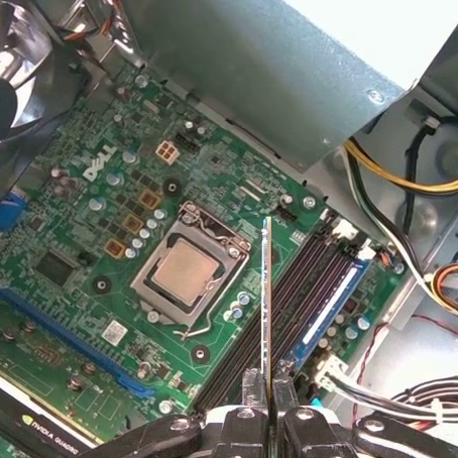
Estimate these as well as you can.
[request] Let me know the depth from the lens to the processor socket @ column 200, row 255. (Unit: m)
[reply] 0.247 metres.
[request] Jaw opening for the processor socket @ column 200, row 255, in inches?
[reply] 1.9 inches.
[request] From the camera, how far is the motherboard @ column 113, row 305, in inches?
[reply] 9.8 inches.
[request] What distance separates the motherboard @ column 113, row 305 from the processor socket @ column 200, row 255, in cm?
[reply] 6.3 centimetres.
